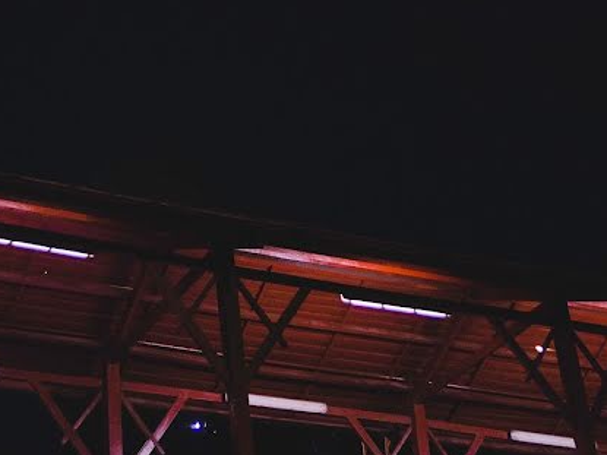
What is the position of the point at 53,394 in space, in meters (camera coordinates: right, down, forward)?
(-2.89, 1.93, 15.73)

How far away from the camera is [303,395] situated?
16606 mm

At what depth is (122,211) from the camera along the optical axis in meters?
12.4

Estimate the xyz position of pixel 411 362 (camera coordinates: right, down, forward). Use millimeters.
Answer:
(1317, 1638, 16491)

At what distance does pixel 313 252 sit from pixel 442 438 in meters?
5.68

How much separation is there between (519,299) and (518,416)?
3.87 metres

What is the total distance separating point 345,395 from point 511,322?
99.6 inches

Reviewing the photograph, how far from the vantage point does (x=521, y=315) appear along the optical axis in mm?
13708

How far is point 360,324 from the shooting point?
50.7 ft

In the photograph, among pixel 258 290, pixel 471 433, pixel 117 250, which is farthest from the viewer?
pixel 471 433

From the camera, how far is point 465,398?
17.2 metres

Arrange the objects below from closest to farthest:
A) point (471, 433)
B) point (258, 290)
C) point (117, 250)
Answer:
point (117, 250), point (258, 290), point (471, 433)

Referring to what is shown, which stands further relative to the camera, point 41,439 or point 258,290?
point 41,439

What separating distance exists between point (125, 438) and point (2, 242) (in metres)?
6.69

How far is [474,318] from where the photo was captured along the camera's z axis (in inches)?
607

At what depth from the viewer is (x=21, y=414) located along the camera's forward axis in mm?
18022

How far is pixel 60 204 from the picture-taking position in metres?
12.1

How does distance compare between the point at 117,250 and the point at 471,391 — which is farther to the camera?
the point at 471,391

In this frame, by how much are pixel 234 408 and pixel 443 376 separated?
17.0 ft

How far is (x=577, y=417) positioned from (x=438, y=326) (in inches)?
106

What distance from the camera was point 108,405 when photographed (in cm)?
1493

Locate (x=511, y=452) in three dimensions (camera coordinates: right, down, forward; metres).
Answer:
(2.88, 3.12, 18.77)
